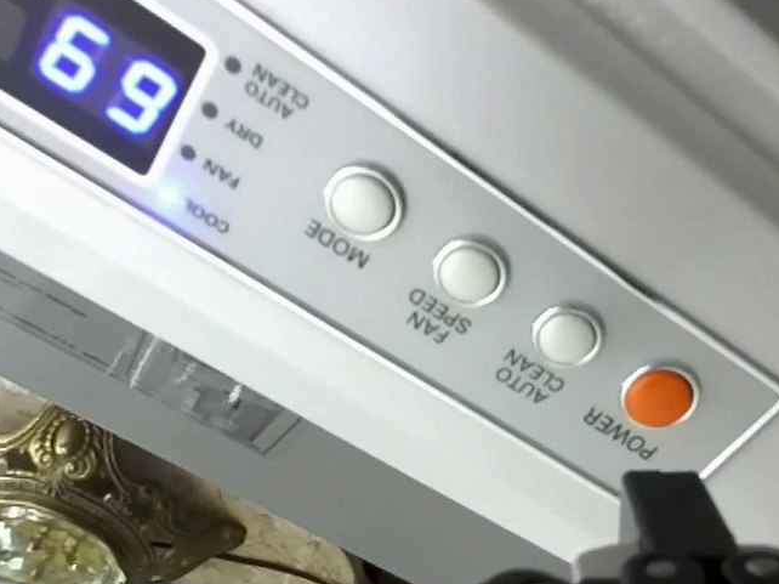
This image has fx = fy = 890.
The breadth of the orange power button at (659, 397) is about 18 millimetres.
distance from the lit display at (103, 71) to the orange power button at (659, 397) is roughly 134 millimetres
Looking at the lit display at (103, 71) and the orange power button at (659, 397), the one further back is the orange power button.
